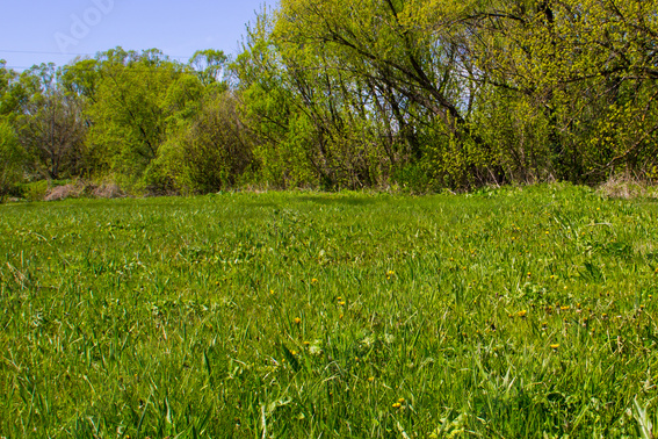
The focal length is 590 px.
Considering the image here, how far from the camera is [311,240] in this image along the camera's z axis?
23.4 ft

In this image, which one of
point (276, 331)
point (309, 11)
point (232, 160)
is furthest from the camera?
point (232, 160)

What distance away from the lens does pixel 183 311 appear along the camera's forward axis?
4054 mm

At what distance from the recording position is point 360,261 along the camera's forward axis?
555 centimetres

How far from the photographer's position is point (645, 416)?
1.91 metres

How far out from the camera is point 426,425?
2.19m

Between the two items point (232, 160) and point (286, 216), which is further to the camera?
point (232, 160)

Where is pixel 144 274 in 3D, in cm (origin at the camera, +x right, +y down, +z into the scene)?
(-156, 46, 551)

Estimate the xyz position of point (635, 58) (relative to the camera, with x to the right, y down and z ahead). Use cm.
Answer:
(811, -426, 1442)

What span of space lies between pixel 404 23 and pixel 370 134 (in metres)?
7.30

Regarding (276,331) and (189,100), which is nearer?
(276,331)

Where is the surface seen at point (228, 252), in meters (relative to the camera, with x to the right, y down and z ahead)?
(-1.04, 0.34, 6.65)

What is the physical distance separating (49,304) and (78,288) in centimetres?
56

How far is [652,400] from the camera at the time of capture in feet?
6.80

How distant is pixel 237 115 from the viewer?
119 ft

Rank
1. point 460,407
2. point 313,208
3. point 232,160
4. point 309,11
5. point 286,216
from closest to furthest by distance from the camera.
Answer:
1. point 460,407
2. point 286,216
3. point 313,208
4. point 309,11
5. point 232,160

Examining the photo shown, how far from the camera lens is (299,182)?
33.3 metres

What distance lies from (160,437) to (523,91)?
58.1 ft

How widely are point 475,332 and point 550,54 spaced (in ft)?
45.8

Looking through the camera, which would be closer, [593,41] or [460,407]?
[460,407]

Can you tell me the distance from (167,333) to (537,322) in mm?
2064

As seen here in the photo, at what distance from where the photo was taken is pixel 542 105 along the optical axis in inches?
675

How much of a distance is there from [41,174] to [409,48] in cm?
4884
